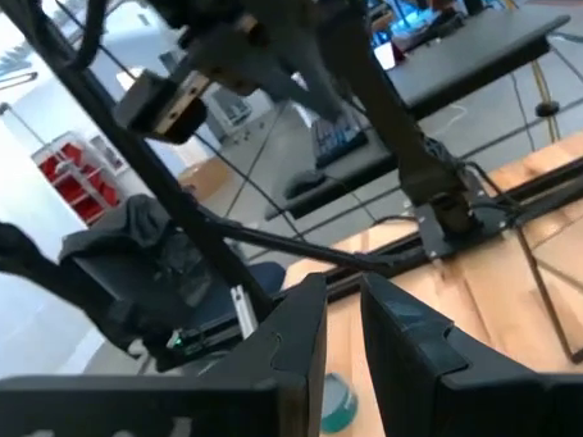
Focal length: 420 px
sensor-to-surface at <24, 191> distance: 10 feet
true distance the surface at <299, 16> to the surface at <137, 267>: 6 feet
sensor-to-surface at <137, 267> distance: 6 feet
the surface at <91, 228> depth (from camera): 5 feet
